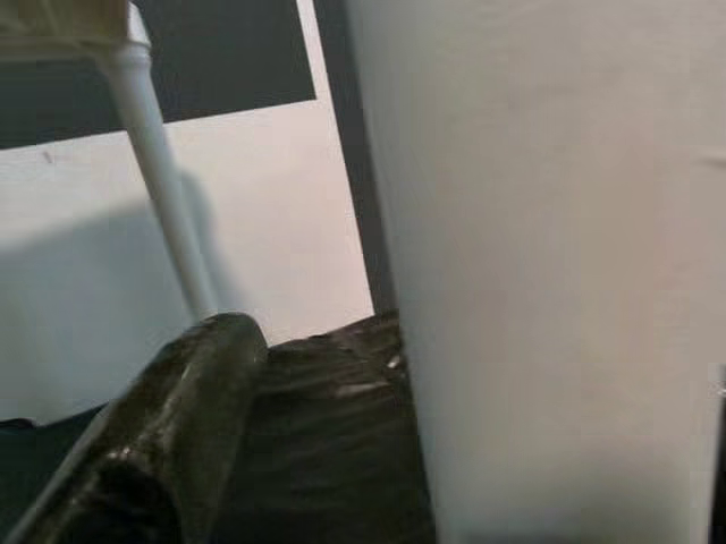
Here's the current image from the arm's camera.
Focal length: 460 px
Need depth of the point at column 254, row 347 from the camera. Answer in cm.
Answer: 8.4
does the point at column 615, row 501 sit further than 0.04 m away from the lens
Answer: Yes.
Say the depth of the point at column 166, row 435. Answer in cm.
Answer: 6.1
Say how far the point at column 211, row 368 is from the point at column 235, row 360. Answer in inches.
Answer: 0.2
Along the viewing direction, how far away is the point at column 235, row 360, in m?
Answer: 0.077
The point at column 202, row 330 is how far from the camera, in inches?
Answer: 3.4
